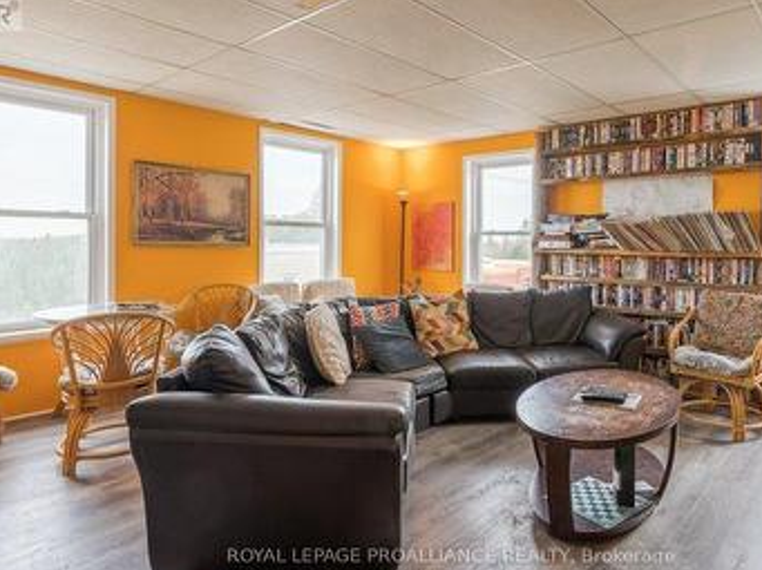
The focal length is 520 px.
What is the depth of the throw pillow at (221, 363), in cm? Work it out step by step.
Edges: (181, 370), (262, 370)
Real size ≈ 29.1 cm
Apparent size = 262 − 181 = 81 px
Distance = focal length × real size / apparent size = 520 × 29.1 / 81 = 186.8 cm
